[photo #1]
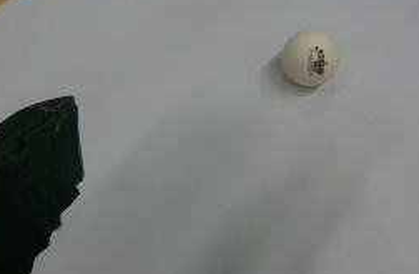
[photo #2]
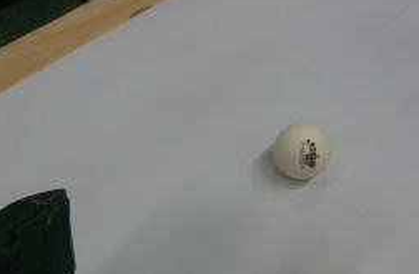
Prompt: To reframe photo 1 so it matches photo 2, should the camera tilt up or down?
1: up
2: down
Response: 1: up

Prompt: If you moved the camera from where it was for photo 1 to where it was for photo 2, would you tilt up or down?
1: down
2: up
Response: 2: up

